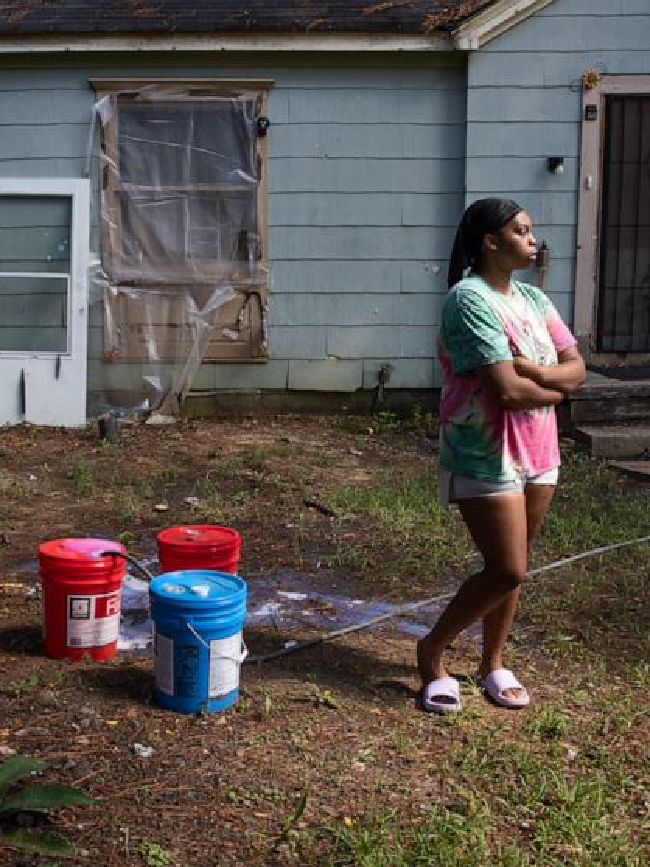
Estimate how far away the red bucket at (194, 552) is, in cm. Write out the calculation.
Opposite edges: (156, 547), (241, 549)
True size: about 30.4 cm
Apparent size = sqrt((241 - 156)^2 + (549 - 547)^2) = 85 px
Focal length: about 1130 px
Depth = focal length * true size / apparent size = 1130 * 30.4 / 85 = 404.1 cm
